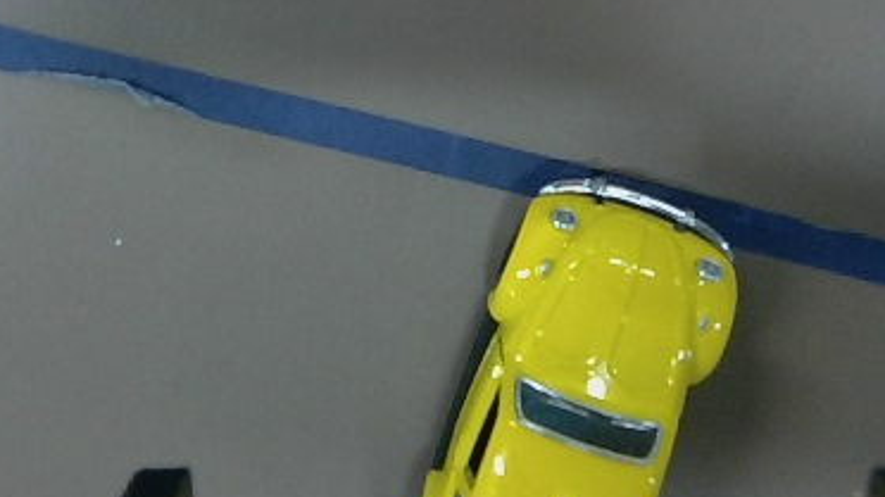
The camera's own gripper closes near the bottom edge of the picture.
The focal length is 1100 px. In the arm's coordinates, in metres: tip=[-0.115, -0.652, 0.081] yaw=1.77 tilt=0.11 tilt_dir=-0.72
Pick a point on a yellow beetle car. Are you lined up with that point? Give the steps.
Yellow beetle car: pixel (612, 303)
Where the gripper would land: (524, 364)
Error right in the image ~ 0.016 m
Error up in the image ~ 0.011 m
Image right, in the arm's axes = (cos(yaw), sin(yaw)) = (cos(1.77), sin(1.77)) = (-0.198, 0.980)
Image up, in the arm's axes = (-sin(yaw), cos(yaw)) = (-0.980, -0.198)
Move = error right * image right + error up * image up = 0.016 * (-0.198, 0.980) + 0.011 * (-0.980, -0.198) = (-0.014, 0.014) m
New position = tip + move = (-0.115, -0.652) + (-0.014, 0.014) = (-0.129, -0.638) m
Length of the move = sqrt((-0.014)**2 + 0.014**2) = 0.01980 m
Lined up (within 0.02 m)? 0.01980 < 0.02, so yes
